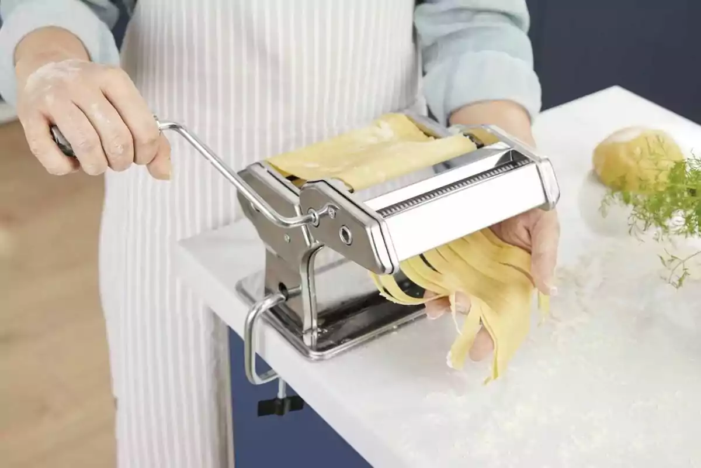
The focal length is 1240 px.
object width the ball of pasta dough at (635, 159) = 2.9 inches
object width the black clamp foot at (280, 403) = 1.3 inches
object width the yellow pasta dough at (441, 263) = 5.1 inches
